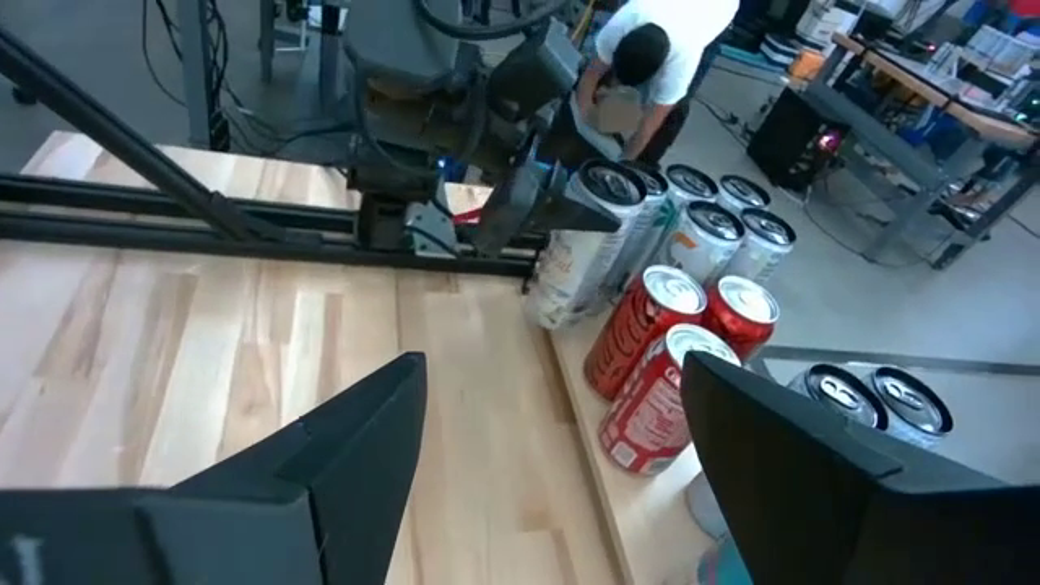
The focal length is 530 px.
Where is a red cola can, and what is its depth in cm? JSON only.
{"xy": [662, 303], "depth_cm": 40.2}
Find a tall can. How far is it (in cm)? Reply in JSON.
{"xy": [767, 244], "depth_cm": 46.1}
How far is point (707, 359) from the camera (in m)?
0.10
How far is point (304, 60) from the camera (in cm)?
263.1
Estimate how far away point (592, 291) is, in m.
0.50
